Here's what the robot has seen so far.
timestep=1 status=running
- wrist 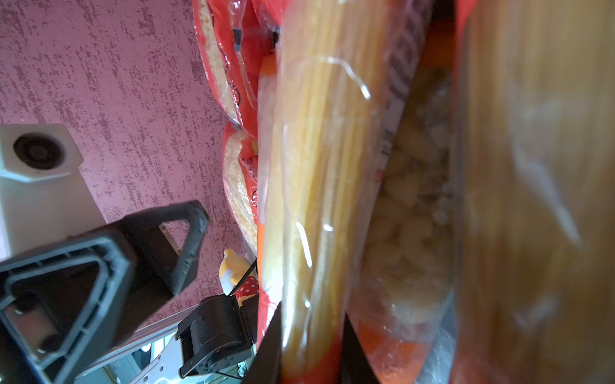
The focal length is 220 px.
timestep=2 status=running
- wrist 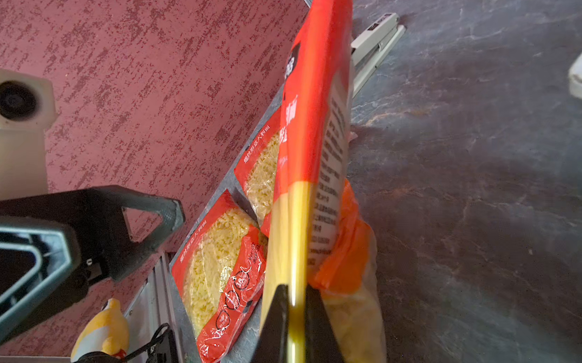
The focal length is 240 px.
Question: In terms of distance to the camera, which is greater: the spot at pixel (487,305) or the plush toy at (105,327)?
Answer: The plush toy at (105,327).

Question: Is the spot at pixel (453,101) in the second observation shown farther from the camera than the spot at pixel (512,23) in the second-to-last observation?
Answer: Yes.

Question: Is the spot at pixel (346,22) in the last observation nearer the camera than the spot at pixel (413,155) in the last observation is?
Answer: Yes.

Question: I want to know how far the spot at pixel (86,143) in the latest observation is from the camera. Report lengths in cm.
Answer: 45.8 centimeters.

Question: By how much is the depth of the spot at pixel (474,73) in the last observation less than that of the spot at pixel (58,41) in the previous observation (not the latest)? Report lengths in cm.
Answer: 10.0 centimeters.

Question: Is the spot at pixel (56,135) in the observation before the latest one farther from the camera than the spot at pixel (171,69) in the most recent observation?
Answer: No.

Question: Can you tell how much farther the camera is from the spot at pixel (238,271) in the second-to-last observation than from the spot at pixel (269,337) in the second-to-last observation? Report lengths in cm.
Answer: 45.6 centimeters.

